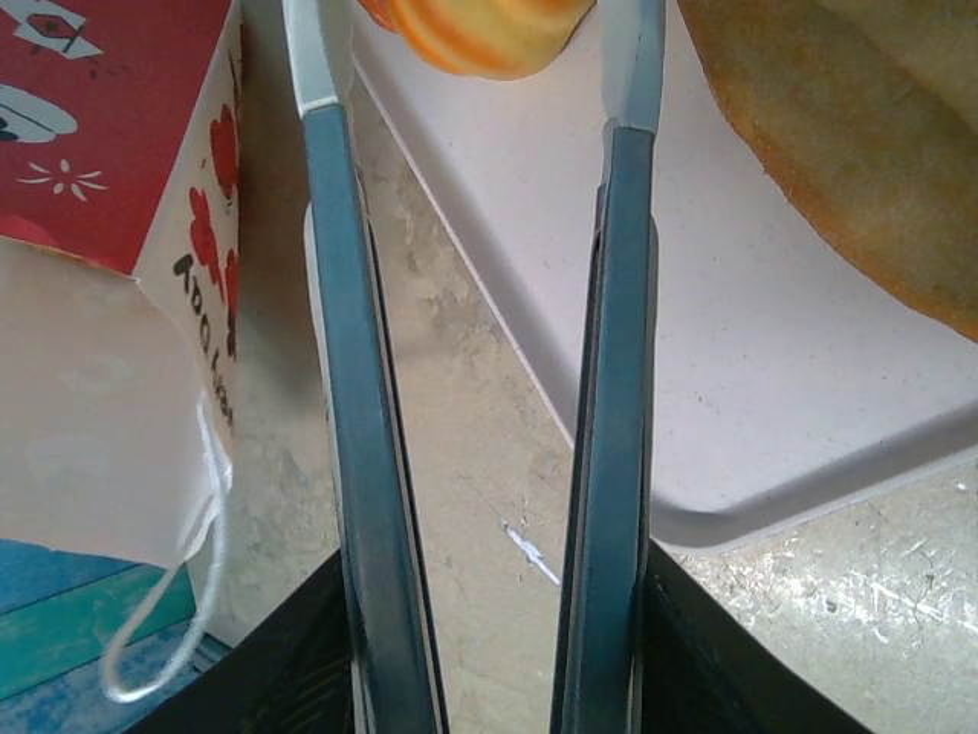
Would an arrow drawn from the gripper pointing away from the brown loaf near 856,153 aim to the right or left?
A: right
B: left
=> B: left
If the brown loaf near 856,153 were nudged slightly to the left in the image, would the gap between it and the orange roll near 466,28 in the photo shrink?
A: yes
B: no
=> A: yes
